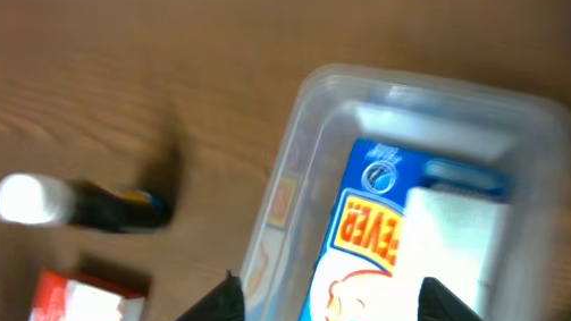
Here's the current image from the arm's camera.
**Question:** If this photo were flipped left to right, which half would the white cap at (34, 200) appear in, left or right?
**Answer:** Right.

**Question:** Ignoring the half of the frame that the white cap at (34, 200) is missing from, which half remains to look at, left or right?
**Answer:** Left.

